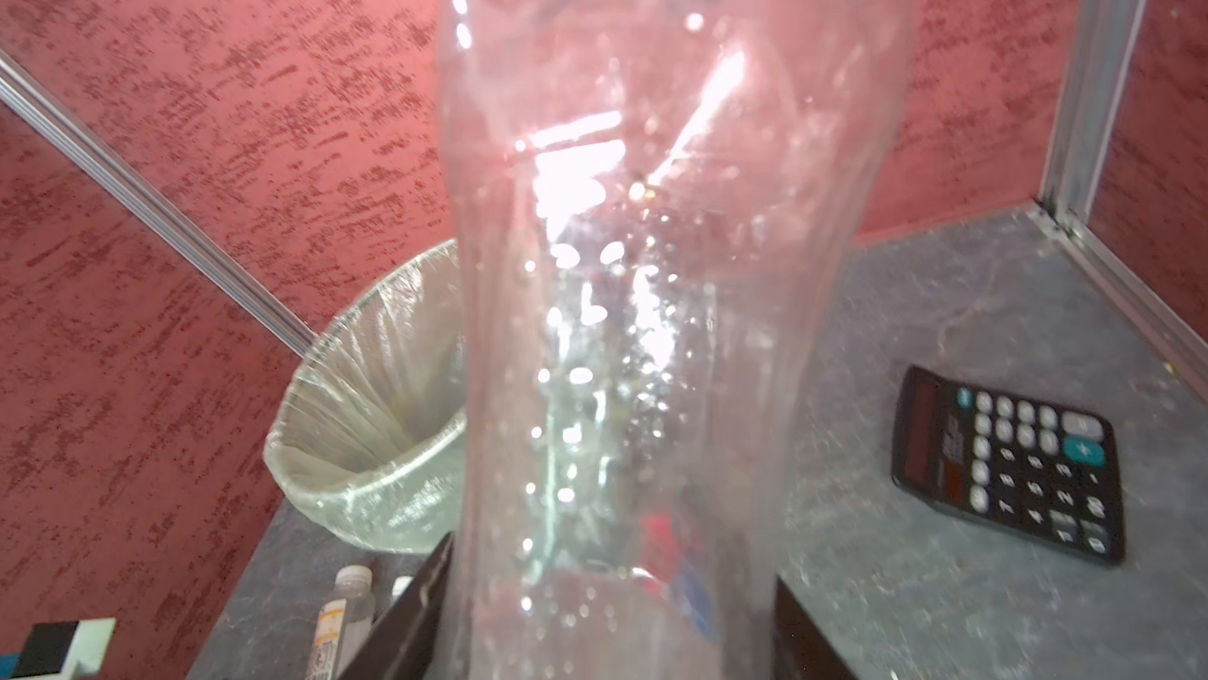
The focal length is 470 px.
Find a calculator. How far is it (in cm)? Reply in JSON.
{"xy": [1009, 463], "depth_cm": 38.4}
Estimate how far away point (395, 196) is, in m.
0.683
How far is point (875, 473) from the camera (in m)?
0.442
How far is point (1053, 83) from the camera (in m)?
0.500
